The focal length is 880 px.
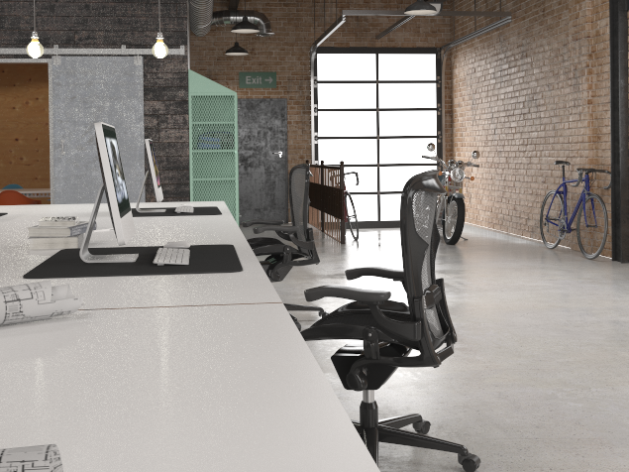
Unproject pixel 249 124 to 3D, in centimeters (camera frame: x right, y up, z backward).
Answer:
(-109, 186, -1455)

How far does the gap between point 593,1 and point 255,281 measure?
8032 millimetres

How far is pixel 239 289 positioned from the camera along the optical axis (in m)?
2.47

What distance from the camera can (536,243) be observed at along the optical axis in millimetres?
11096

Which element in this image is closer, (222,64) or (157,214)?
(157,214)

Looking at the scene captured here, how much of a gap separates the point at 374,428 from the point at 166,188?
6630mm

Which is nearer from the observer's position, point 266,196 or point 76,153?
point 76,153

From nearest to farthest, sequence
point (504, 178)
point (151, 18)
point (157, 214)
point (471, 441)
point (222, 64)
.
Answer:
point (471, 441) < point (157, 214) < point (151, 18) < point (504, 178) < point (222, 64)

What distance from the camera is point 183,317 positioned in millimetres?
2048

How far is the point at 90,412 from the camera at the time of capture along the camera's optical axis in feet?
4.30

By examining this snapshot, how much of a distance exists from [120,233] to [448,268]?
6167 mm

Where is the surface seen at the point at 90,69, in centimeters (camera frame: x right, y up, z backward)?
(-240, 178, -931)

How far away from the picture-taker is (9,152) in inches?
557

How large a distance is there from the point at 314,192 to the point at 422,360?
35.9 feet

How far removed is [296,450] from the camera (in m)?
1.13

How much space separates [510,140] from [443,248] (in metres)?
2.39

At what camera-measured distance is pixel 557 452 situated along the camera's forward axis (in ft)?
11.2

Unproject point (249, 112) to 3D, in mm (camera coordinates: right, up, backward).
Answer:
(-1092, 2060, -14541)

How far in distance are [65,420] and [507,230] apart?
11.6 meters

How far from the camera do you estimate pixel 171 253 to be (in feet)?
10.6

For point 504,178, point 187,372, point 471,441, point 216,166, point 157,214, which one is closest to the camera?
point 187,372

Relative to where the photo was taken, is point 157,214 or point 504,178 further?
point 504,178

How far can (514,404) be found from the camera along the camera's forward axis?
4050mm
